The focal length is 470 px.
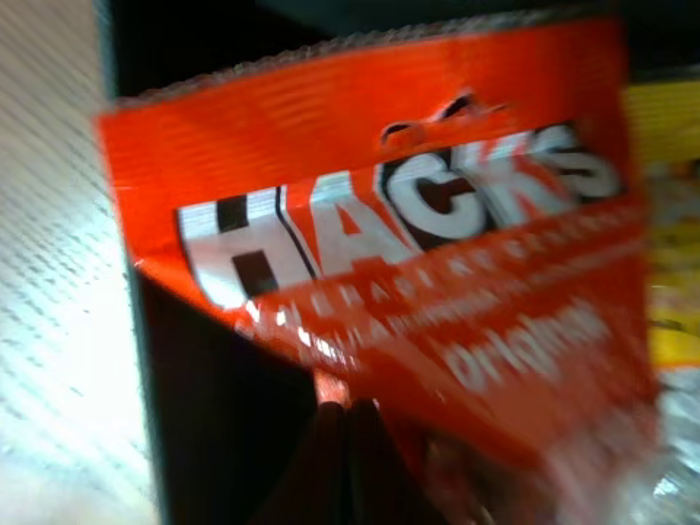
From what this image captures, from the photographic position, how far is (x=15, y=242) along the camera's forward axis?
0.152 m

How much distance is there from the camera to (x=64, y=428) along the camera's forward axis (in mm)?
165

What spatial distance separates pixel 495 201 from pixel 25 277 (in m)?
0.150

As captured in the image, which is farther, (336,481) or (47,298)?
(47,298)

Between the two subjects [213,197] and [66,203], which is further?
[66,203]

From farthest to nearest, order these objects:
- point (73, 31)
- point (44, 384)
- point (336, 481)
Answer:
point (44, 384)
point (73, 31)
point (336, 481)

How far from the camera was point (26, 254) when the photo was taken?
152 mm

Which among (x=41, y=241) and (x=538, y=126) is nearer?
(x=538, y=126)

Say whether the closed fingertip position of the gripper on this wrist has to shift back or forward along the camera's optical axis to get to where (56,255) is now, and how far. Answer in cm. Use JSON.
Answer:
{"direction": "forward", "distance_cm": 5.8}

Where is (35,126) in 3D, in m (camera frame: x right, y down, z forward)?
(-0.098, -0.042, 0.144)

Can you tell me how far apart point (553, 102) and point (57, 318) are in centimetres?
16.1

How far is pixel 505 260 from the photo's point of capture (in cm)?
8.6

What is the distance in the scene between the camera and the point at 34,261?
6.02 inches

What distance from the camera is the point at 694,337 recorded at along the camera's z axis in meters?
0.113

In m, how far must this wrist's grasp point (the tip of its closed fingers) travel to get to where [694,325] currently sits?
0.088

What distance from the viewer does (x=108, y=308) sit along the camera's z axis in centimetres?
15.6

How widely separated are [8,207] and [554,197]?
0.526 feet

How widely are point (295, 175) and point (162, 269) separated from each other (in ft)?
0.087

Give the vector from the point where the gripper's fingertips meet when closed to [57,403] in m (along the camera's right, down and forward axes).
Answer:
(-0.101, 0.015, 0.068)

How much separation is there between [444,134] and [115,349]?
0.430 ft

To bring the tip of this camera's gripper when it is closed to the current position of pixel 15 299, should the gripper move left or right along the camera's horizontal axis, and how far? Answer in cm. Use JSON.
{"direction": "left", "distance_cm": 11.1}

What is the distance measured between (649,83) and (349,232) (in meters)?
0.094

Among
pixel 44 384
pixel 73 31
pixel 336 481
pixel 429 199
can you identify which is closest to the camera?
pixel 336 481

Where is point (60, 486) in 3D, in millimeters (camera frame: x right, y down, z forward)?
(-105, 82, 170)

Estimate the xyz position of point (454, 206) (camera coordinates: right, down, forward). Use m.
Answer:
(0.019, -0.010, 0.088)

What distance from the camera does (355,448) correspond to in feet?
0.241

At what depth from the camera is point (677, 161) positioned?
122 mm
